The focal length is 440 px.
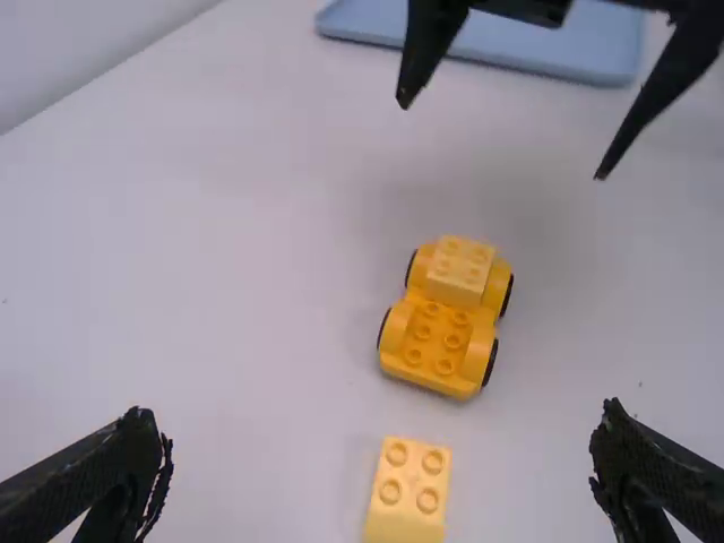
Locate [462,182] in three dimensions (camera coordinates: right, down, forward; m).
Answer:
(0.071, -0.073, 0.346)

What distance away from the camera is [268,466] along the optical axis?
21.1cm

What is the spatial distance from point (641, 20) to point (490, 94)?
268mm

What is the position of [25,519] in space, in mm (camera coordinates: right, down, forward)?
(-48, 34, 60)

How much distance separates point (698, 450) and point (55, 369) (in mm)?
340

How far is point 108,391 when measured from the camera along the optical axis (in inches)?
9.36

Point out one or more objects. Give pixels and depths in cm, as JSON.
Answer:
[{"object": "loose block", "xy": [408, 492], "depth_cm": 18.4}]

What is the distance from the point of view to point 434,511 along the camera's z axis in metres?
0.178

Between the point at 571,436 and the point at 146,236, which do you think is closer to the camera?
the point at 571,436

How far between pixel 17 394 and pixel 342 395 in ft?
0.581

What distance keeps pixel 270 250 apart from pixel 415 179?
0.128 meters

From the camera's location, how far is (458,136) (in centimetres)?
38.7

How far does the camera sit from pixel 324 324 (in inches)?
10.38

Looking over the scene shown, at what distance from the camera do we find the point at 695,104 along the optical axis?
1.365 ft

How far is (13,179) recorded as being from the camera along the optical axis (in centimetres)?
36.4

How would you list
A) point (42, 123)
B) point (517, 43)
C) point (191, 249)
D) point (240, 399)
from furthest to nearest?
point (517, 43), point (42, 123), point (191, 249), point (240, 399)

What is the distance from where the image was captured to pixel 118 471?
0.262ft

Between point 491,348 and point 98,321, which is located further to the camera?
point 98,321
